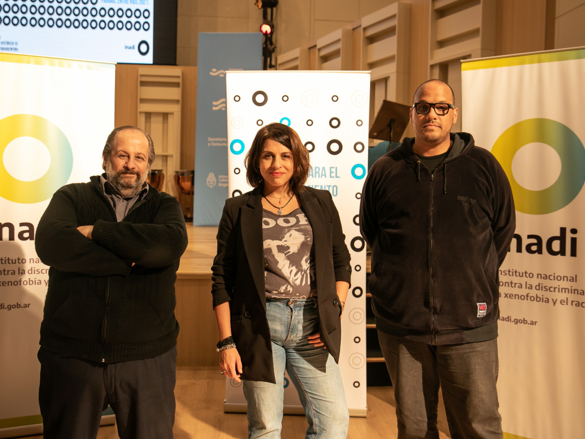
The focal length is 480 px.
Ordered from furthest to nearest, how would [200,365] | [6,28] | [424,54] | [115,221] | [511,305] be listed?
[6,28] → [424,54] → [200,365] → [511,305] → [115,221]

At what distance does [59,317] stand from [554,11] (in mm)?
3542

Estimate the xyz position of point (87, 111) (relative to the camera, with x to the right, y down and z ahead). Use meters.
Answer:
(-1.03, -0.54, 2.40)

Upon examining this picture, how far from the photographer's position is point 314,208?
64.1 inches

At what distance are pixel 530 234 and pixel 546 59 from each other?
804 millimetres

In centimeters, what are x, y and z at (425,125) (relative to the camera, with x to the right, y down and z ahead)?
(46, -33, 166)

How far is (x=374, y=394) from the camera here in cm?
310

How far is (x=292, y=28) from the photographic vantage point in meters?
6.78

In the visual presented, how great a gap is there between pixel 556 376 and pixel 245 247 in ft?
5.38

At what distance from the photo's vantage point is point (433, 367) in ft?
5.52

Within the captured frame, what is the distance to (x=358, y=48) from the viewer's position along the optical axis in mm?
5436

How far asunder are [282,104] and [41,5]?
16.0 feet

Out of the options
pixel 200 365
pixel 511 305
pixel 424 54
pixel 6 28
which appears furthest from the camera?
pixel 6 28

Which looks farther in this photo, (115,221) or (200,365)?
(200,365)

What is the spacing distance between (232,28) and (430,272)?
238 inches

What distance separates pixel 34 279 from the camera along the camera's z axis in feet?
7.73

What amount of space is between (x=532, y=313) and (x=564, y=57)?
117cm

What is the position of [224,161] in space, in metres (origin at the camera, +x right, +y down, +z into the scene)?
(-0.86, -0.73, 6.05)

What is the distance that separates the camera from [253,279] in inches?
59.2

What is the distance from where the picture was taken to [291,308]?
153 cm

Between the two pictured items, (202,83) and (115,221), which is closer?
(115,221)

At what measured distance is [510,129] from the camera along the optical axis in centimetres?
226

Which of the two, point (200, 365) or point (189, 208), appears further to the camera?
point (189, 208)
